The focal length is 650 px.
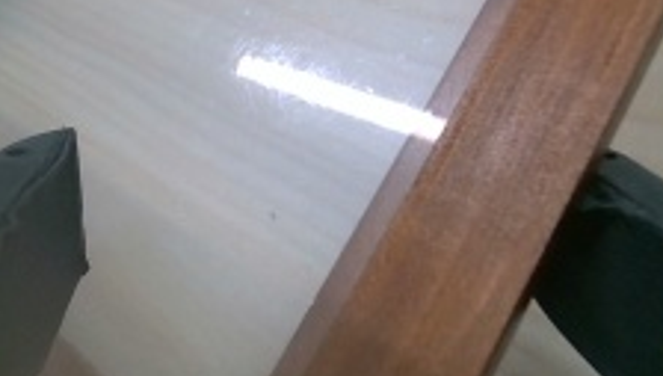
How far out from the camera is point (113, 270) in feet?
0.530

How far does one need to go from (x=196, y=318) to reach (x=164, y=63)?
85 millimetres

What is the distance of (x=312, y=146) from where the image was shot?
16.6 centimetres

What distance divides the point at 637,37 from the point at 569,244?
25mm

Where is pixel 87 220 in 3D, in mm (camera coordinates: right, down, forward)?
(-67, 9, 172)

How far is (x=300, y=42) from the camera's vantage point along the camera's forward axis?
0.605 feet

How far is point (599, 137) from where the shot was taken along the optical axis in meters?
0.073

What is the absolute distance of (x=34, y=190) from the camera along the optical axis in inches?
2.82

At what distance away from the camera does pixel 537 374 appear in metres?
0.130

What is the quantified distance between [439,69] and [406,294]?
0.344 feet

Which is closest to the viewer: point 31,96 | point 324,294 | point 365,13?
point 324,294

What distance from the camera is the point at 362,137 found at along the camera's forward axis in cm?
16.3

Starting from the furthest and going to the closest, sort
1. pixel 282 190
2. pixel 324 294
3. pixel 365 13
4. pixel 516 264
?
1. pixel 365 13
2. pixel 282 190
3. pixel 324 294
4. pixel 516 264

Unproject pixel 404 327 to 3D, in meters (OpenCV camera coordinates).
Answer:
(0.007, 0.015, 0.073)

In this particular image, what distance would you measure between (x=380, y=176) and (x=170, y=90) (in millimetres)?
73

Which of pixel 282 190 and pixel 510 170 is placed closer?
pixel 510 170

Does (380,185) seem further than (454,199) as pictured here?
Yes

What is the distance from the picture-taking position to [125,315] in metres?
0.154

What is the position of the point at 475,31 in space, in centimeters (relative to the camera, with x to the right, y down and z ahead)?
(3.7, -4.1, 17.1)

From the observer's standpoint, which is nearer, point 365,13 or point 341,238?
point 341,238

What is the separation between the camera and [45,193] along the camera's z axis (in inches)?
2.95

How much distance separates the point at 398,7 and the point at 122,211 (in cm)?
9.5

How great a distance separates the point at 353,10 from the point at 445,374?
13.5 cm
